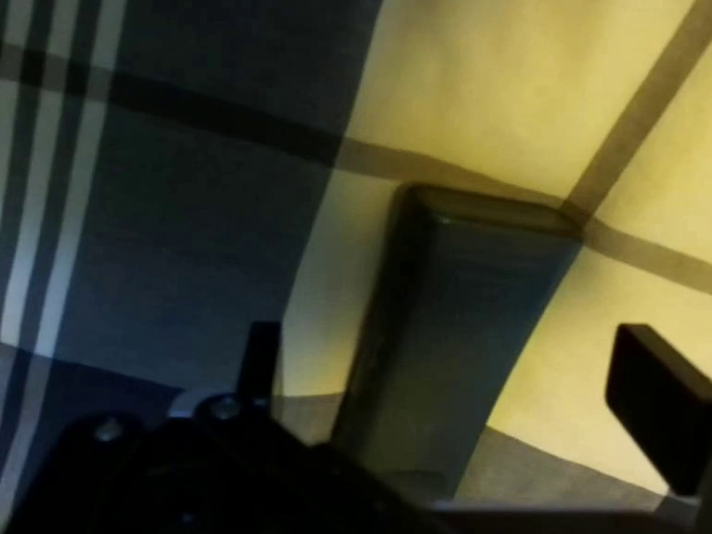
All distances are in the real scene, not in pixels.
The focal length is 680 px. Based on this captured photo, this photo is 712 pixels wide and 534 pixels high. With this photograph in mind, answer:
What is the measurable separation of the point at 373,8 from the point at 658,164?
0.296 ft

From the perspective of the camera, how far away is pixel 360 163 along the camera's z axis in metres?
0.183

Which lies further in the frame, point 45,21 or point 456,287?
point 456,287

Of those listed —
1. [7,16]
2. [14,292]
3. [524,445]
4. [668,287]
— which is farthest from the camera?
[524,445]

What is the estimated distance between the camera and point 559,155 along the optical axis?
0.191 m

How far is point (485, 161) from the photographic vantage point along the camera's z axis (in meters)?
0.189

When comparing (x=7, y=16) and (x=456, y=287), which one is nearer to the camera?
(x=7, y=16)

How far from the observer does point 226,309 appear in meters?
0.196

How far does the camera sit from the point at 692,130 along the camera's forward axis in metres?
0.191

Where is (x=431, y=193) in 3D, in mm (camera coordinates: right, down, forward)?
(20, -20, 186)

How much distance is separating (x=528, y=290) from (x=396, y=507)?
0.118m

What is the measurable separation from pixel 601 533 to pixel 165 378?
142 millimetres

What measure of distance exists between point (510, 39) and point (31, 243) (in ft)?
0.452

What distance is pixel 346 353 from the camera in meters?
0.207

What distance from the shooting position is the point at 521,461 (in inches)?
9.40

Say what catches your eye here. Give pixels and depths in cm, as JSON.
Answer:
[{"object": "remote", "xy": [445, 344], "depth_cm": 20.0}]

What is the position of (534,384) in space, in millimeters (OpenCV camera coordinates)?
(58, 39, 225)

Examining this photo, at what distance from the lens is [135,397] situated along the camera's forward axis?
0.666ft
